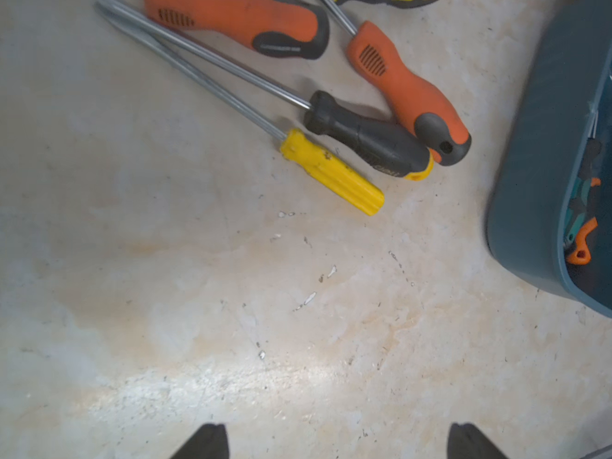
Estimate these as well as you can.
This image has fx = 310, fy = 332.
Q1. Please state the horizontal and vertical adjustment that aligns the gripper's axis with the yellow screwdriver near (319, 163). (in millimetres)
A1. It's 4 millimetres to the left and 52 millimetres up in the gripper's frame.

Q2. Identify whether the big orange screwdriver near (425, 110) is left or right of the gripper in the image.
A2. Right for the big orange screwdriver near (425, 110).

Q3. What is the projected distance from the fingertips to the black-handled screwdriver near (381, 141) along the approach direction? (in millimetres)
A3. About 126 millimetres, forward only.

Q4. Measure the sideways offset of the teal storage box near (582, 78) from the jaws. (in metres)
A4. My estimate is 0.177 metres to the right.

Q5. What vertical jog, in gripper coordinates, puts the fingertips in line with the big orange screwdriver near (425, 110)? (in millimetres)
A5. Move the gripper 75 millimetres up.

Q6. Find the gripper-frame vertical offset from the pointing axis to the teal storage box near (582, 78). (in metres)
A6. The up/down move of the end effector in its own frame that lines it up with the teal storage box near (582, 78) is 0.092 metres up.

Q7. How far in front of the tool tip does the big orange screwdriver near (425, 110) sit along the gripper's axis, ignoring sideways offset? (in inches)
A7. 5.6 inches along the approach axis.

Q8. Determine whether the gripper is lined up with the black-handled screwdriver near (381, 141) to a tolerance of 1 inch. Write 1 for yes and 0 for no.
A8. 0

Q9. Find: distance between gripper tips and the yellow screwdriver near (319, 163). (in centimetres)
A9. Estimated at 12.3 centimetres.

